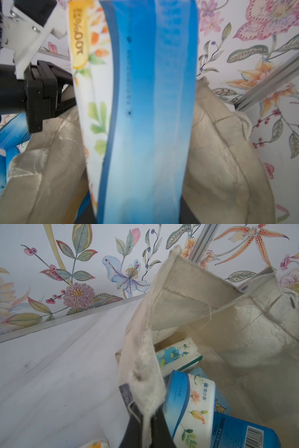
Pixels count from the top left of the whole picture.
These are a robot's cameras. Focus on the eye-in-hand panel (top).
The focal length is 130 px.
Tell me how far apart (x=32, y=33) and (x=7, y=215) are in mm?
175

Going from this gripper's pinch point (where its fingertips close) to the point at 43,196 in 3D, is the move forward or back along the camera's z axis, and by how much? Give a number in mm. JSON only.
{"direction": "forward", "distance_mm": 47}

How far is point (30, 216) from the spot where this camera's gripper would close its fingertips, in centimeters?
13.8

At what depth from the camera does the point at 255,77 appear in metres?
0.520

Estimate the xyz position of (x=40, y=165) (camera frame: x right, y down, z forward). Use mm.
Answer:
(-142, 66, 151)

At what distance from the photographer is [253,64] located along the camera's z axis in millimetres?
485

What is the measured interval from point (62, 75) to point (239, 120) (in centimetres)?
25.4

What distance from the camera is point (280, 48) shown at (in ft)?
1.415

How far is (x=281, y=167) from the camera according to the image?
0.424 m

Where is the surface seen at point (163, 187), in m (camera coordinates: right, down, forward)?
(0.006, 0.034, 0.063)

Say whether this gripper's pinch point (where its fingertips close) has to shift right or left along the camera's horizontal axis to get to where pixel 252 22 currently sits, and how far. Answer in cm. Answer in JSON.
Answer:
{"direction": "right", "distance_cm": 30.5}

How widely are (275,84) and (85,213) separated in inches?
25.55

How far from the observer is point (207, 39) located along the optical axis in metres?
0.446

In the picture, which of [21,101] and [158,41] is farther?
[21,101]

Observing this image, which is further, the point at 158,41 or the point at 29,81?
the point at 29,81

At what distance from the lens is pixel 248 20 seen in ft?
1.278

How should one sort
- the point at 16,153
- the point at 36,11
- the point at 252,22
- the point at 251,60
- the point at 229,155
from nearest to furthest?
the point at 36,11 < the point at 229,155 < the point at 16,153 < the point at 252,22 < the point at 251,60

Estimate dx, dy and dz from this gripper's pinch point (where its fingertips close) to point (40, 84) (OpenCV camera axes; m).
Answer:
(-0.112, -0.076, 0.031)

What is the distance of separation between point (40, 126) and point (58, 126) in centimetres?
3.9

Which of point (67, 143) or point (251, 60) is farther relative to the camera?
point (251, 60)

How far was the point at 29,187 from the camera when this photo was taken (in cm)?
13.3

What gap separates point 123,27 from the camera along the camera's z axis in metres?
0.051

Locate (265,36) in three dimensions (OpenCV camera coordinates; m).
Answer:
(0.347, -0.213, 0.413)

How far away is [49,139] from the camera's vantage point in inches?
6.83

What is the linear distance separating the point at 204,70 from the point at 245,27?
171mm

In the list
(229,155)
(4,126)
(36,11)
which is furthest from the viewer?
(4,126)

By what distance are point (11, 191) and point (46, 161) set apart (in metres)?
0.041
